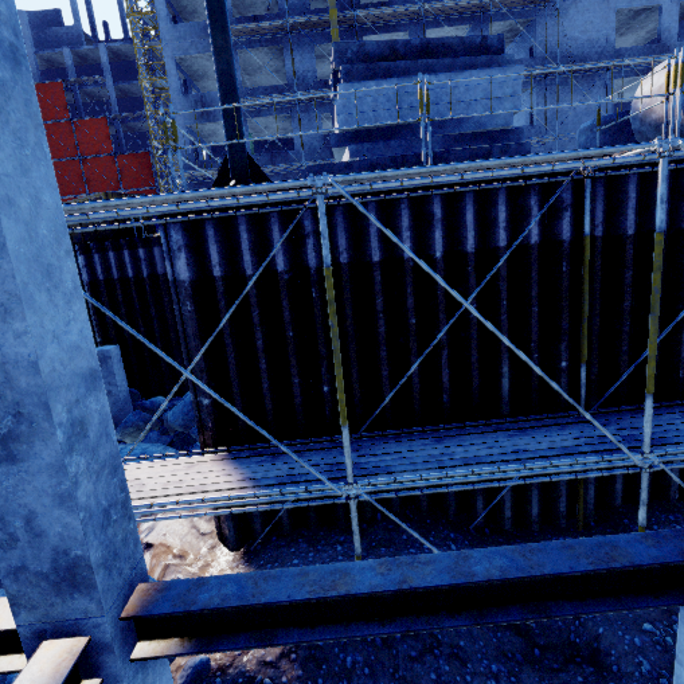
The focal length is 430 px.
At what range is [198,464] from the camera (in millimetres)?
6937

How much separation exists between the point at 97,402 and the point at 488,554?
3.09 m

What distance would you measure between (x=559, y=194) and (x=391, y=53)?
18.7 feet

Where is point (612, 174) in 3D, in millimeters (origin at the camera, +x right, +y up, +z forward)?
(4024, 2503, 6468)

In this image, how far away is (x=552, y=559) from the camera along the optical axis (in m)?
3.15

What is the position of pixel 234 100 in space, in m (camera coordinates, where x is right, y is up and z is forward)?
(-1.73, 3.88, 6.90)

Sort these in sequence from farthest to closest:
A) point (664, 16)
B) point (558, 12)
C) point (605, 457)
point (664, 16) > point (558, 12) > point (605, 457)

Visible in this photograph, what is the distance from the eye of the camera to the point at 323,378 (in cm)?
716

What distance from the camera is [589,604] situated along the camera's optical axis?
3.17 meters

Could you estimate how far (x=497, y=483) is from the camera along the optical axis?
5851 millimetres

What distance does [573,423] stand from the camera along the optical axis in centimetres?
734

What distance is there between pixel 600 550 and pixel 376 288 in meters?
4.58

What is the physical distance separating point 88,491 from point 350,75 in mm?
9826

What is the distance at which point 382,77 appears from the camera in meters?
9.66

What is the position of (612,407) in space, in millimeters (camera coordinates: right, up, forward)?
(4549, -1111, 7292)

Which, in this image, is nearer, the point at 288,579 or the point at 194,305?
the point at 288,579

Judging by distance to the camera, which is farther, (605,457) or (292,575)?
(605,457)

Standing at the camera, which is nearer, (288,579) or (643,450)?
(288,579)

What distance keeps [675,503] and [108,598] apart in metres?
9.13

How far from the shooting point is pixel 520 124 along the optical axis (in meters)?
31.6

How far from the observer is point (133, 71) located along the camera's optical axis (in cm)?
5231

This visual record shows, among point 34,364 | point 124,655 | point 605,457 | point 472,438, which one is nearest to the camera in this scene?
point 34,364

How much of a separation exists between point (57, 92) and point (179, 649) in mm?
61023
